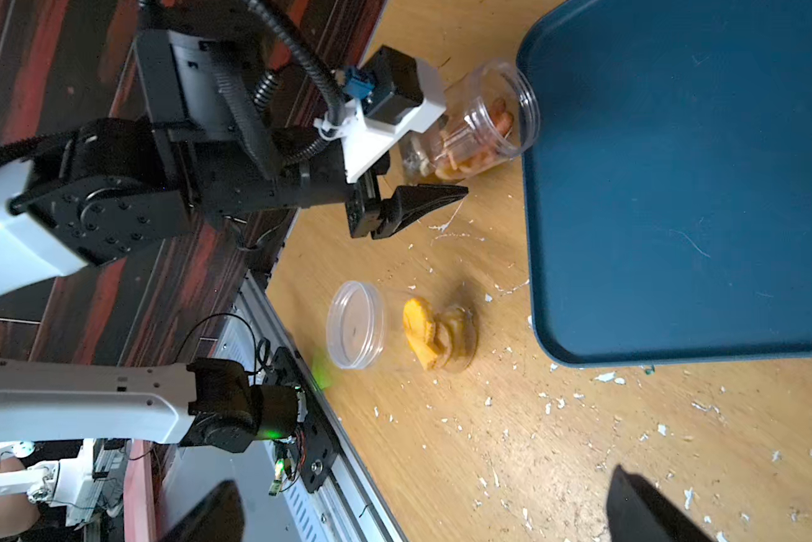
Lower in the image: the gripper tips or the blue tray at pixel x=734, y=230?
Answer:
The gripper tips.
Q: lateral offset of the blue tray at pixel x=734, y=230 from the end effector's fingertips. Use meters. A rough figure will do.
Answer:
0.20 meters to the right.
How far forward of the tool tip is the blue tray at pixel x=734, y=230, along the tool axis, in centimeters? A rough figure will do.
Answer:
About 18 centimeters.
